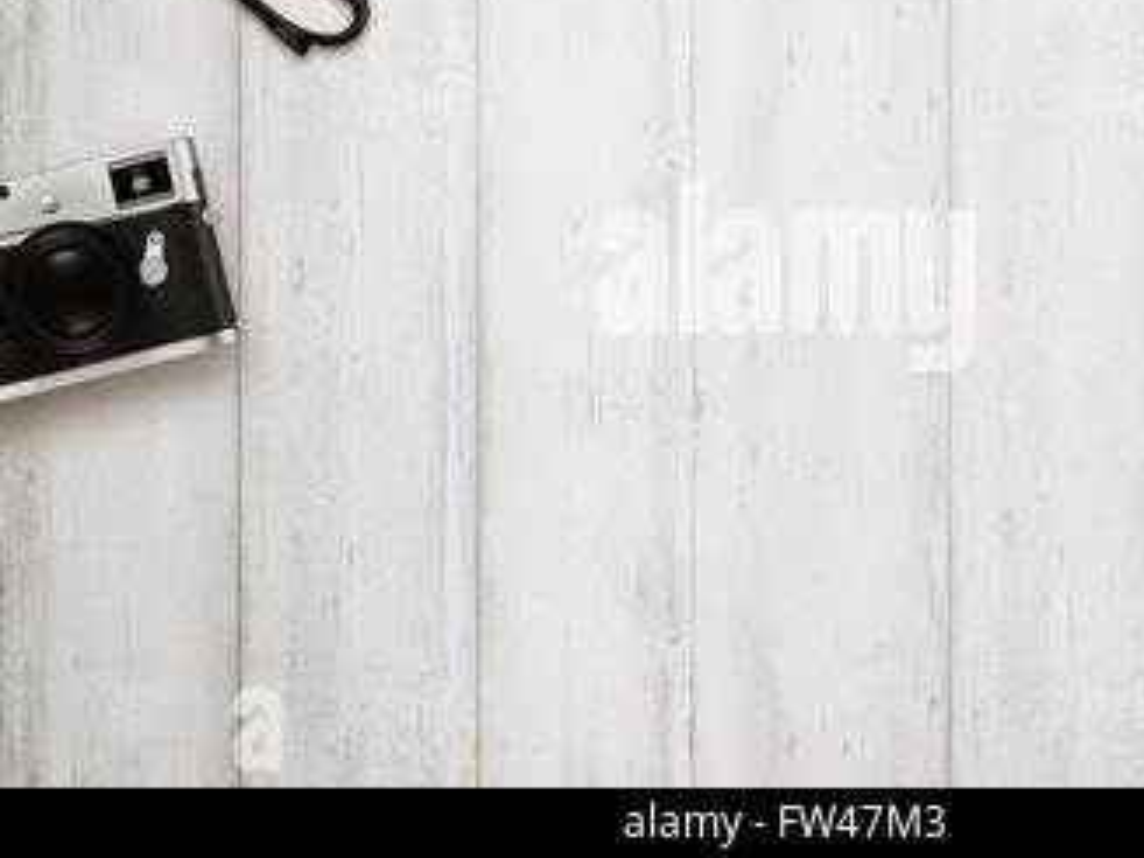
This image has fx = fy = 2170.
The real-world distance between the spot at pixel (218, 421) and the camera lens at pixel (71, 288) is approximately 7.7 cm.
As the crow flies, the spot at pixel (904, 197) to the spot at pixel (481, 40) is 17.8 cm.
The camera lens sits 83.0 cm from the camera.
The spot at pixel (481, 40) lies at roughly 85.3 cm from the camera.
